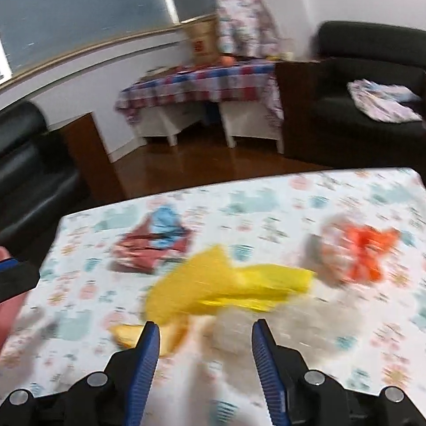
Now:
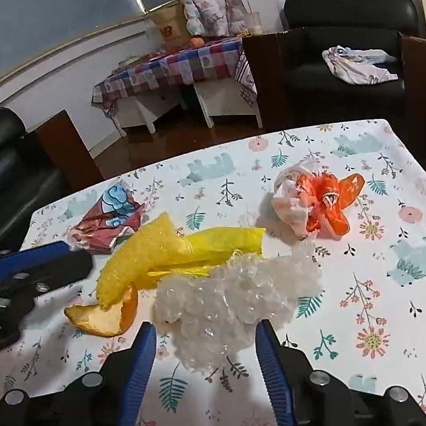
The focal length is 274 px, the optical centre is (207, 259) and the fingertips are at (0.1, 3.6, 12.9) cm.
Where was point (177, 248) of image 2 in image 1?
[232, 280]
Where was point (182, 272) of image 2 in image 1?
[238, 305]
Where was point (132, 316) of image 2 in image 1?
[183, 341]
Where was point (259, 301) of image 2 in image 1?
[311, 339]
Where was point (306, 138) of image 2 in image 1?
[344, 182]
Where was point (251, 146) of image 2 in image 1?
[293, 184]
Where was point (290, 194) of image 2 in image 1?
[337, 242]
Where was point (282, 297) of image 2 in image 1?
[331, 337]
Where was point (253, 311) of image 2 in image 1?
[305, 347]
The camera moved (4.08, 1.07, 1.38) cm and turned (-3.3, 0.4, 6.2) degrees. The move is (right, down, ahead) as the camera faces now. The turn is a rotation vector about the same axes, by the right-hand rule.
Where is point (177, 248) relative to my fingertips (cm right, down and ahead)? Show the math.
In image 1: (232, 280)
Lens distortion: small
Without the rotation = (232, 280) rotated by (3.3, -0.4, -6.2) degrees = (231, 261)
Shift in x = 231 - 177 = 54 px
Pixels from centre = 231 - 207 = 24 px
Depth = (focal length × move right - pixels from centre × move ahead) / shift = (274 × 4.08 - 24 × 1.38) / 54 = (1117.92 - 33.12) / 54 = 1084.8 / 54 = 20.1 cm
Right of the camera = (x - centre x) × depth / focal length = (177 - 207) × 20.1 / 274 = -2.2 cm
Down from the camera = (y - centre y) × depth / focal length = (248 - 259) × 20.1 / 274 = -0.8 cm
From the fingertips = (right, down, depth) - fingertips = (-2.2, -0.8, 20.1) - (0.1, 3.6, 12.9) = (-2.3, -4.4, 7.2) cm
Would closing now pinch that exact spot? no
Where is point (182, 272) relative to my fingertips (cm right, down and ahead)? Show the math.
In image 1: (238, 305)
Lens distortion: small
Without the rotation = (238, 305) rotated by (3.3, -0.4, -6.2) degrees = (240, 285)
Shift in x = 240 - 182 = 58 px
Pixels from centre = 240 - 207 = 33 px
Depth = (focal length × move right - pixels from centre × move ahead) / shift = (274 × 4.08 - 33 × 1.38) / 58 = (1117.92 - 45.54) / 58 = 1072.38 / 58 = 18.5 cm
Right of the camera = (x - centre x) × depth / focal length = (182 - 207) × 18.5 / 274 = -1.7 cm
Down from the camera = (y - centre y) × depth / focal length = (272 - 259) × 18.5 / 274 = 0.9 cm
From the fingertips = (right, down, depth) - fingertips = (-1.7, 0.9, 18.5) - (0.1, 3.6, 12.9) = (-1.8, -2.7, 5.6) cm
Would closing now pinch that exact spot? no
